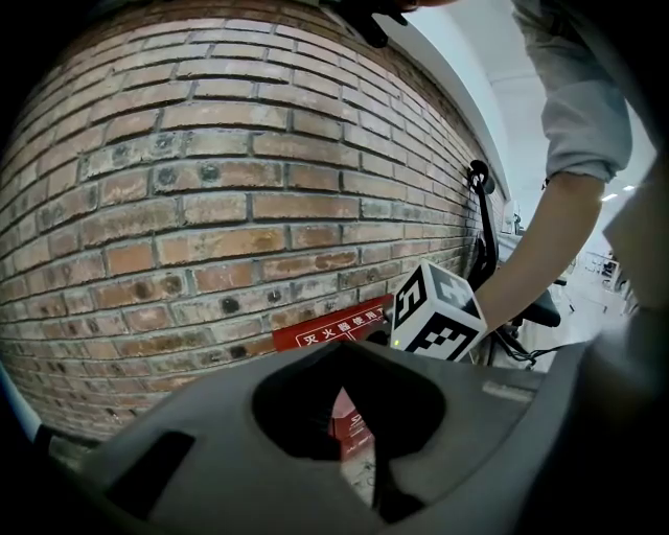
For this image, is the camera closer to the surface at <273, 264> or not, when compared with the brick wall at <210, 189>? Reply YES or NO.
NO
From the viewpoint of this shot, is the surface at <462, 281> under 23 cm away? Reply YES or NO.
YES
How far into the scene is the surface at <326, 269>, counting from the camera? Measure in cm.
36.3 cm
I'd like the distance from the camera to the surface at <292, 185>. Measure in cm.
27.7 cm
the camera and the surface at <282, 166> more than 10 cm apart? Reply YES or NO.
YES
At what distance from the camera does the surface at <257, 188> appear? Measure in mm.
247 mm
